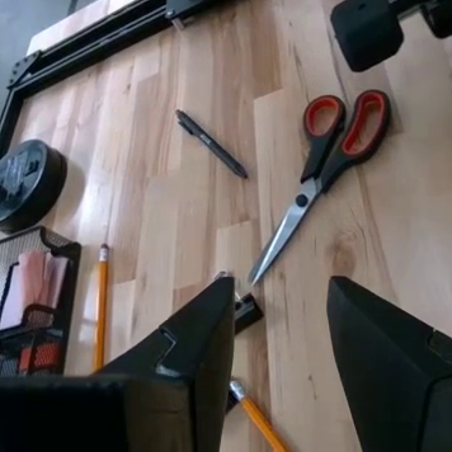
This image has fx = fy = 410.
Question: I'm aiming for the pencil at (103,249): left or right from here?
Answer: Left

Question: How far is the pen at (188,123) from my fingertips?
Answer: 37.4 centimeters

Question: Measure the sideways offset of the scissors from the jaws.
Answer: Right by 5.9 centimeters

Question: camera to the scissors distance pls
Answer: 34.7 centimeters

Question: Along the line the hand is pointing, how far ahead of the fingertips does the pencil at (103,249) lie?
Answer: 29.4 centimeters

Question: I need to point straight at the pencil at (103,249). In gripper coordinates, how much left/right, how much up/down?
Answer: Left by 16.4 centimeters; down by 11.1 centimeters

